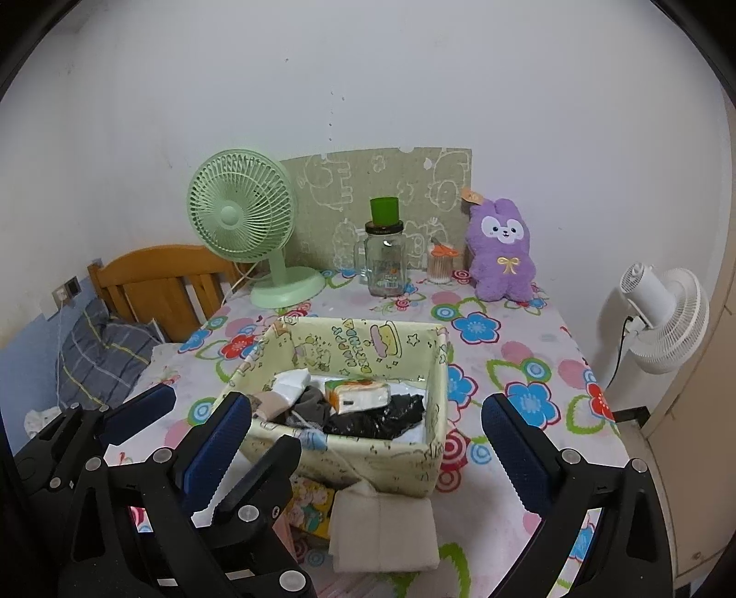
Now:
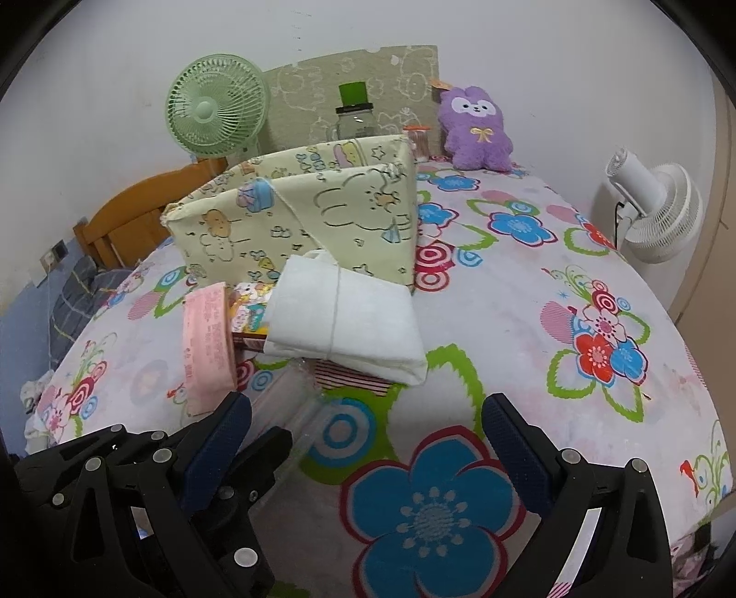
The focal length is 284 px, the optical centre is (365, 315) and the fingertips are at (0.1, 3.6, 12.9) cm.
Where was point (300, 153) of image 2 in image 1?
[336, 326]
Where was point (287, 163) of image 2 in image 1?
[322, 331]
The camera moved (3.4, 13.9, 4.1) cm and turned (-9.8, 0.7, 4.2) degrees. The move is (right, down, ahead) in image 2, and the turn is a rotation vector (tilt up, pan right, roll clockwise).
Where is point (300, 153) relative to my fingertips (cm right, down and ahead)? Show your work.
Match in image 1: (336, 326)
Lens distortion: too large to triangulate
Estimated depth ≈ 26.8 cm
Right of the camera ≈ -7.1 cm
Down from the camera ≈ -17.7 cm
From the fingertips = (right, down, depth) − fingertips = (-7.1, -17.7, 26.8) − (0.1, 3.6, 12.9) = (-7.2, -21.3, 13.9) cm
Between the fingers? no
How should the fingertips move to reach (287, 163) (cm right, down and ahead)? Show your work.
Match in image 1: (322, 331)
Lens distortion: too large to triangulate
Estimated depth ≈ 27.5 cm
Right of the camera ≈ -8.8 cm
Down from the camera ≈ -17.0 cm
From the fingertips = (right, down, depth) − fingertips = (-8.8, -17.0, 27.5) − (0.1, 3.6, 12.9) = (-8.9, -20.6, 14.6) cm
Between the fingers? no
